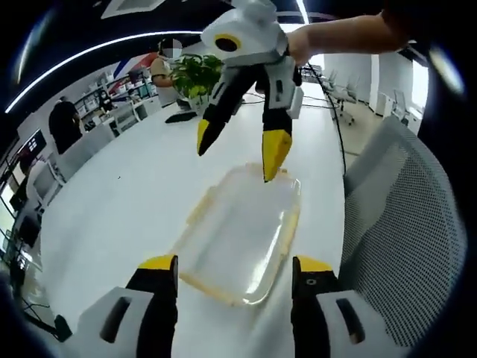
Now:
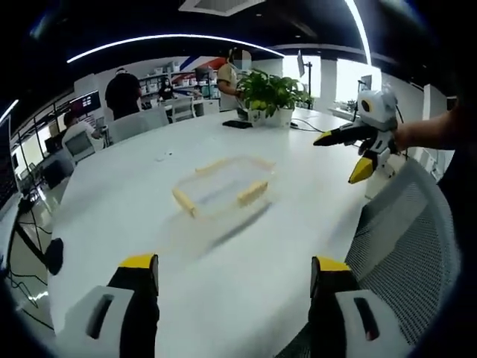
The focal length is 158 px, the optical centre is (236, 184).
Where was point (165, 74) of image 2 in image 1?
[101, 87]
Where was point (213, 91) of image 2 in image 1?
[151, 88]
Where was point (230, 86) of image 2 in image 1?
[166, 78]
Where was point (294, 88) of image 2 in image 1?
hidden
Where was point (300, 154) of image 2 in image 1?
[257, 130]
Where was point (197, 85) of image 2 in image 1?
[134, 87]
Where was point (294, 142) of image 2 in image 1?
[246, 119]
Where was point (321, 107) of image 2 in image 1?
hidden
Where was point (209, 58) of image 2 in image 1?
[140, 57]
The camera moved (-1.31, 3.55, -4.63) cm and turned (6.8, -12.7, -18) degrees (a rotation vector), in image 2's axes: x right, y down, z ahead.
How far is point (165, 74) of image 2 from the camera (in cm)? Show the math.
Same point in image 1: (101, 87)
Lens distortion: too large to triangulate
Depth by eye ≈ 440.5 cm
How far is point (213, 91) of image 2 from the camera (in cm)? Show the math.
Same point in image 1: (151, 88)
Lens distortion: too large to triangulate
Depth by eye ≈ 408.2 cm
